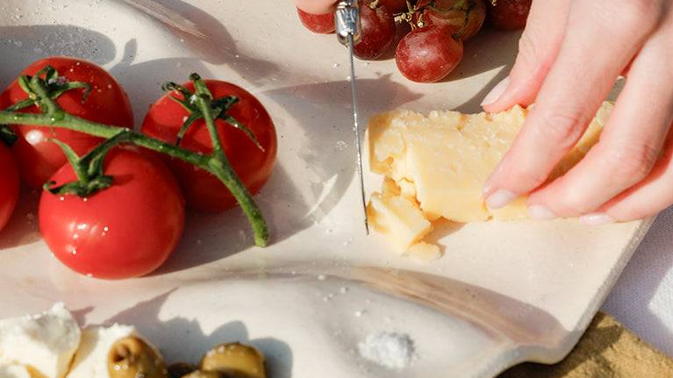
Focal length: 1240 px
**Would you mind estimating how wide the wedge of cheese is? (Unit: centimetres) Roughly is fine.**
About 4cm.

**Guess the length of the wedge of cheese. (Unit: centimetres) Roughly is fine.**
9cm end to end.

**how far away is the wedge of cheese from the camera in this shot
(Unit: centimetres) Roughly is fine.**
It's roughly 45cm from the lens.

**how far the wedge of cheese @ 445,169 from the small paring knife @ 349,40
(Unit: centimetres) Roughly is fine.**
About 8cm, straight-line.

